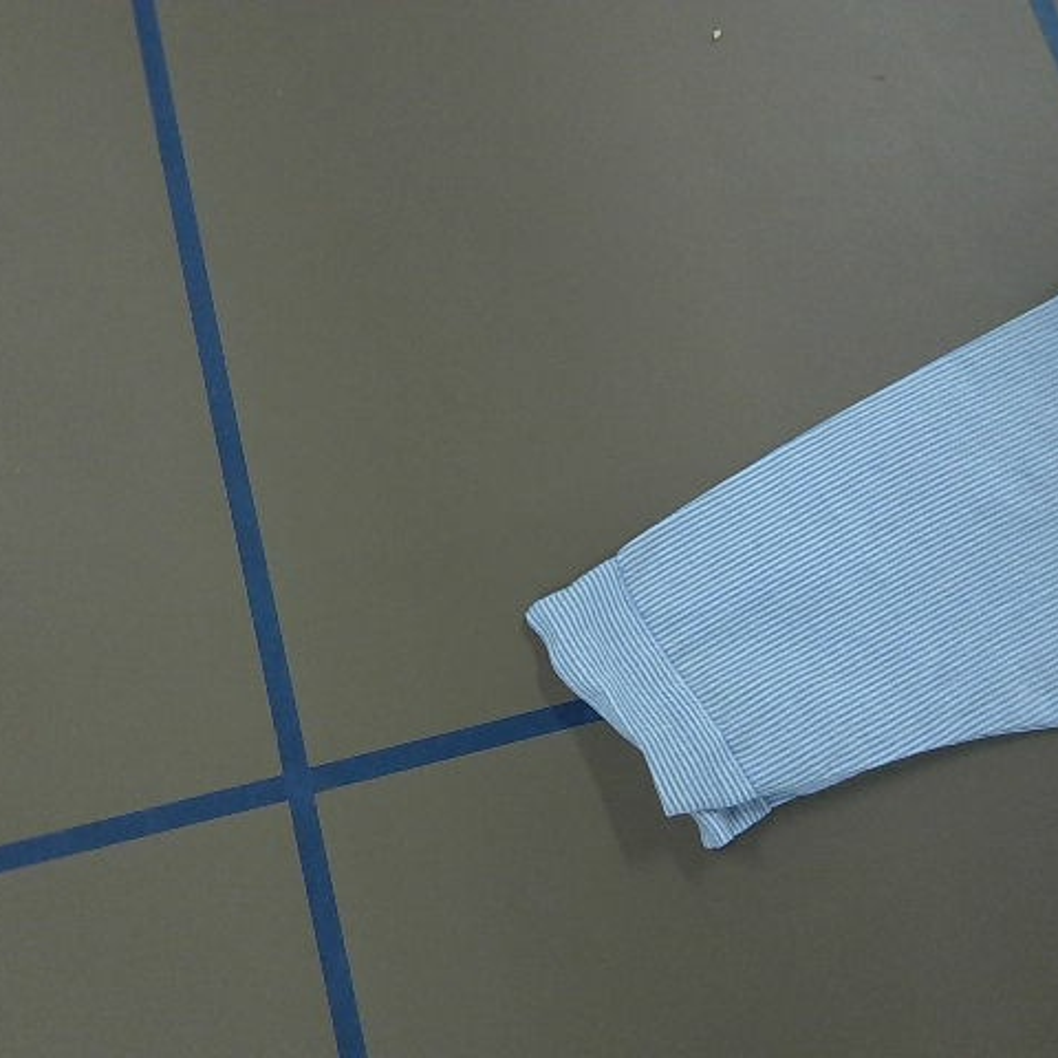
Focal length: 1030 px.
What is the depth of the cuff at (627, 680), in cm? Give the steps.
Actual size: about 11.4 cm
Edge pixels: (565, 588), (733, 838)
Apparent size = sqrt((733 - 565)^2 + (838 - 588)^2) = 301 px
Distance from the camera = focal length * actual size / apparent size = 1030 * 11.4 / 301 = 39.0 cm
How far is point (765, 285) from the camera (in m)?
0.441
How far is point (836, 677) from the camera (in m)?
0.404
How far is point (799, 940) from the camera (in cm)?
38.7
